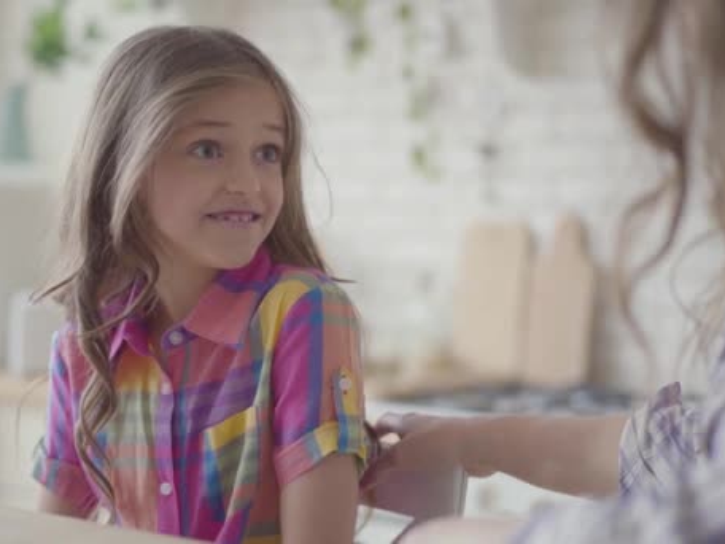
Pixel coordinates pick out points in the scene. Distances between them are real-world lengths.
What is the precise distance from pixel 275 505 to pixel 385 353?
1980 mm

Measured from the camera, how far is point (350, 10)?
329 centimetres

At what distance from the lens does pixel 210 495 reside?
1296 millimetres

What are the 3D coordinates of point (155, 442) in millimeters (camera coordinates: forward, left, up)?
(1323, 207, -171)

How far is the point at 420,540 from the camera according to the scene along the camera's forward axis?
0.85m

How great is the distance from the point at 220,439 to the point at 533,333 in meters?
1.89

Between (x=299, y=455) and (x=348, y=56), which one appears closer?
(x=299, y=455)

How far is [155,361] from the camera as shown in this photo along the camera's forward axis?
1354mm

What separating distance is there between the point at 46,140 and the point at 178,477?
271cm

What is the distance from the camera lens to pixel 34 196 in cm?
351

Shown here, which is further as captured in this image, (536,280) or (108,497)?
(536,280)

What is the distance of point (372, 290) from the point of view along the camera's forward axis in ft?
11.2

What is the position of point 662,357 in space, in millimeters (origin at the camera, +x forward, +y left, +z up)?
(2974, -671, -191)

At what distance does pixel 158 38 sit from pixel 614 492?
65 centimetres

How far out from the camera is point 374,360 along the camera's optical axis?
10.5 feet

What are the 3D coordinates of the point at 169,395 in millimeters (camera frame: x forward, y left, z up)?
(1321, 193, -123)

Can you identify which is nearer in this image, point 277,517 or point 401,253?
point 277,517

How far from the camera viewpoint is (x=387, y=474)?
129 centimetres

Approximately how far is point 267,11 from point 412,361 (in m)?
1.01

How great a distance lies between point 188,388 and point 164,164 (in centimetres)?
23

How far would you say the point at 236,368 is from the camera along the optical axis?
4.25 feet
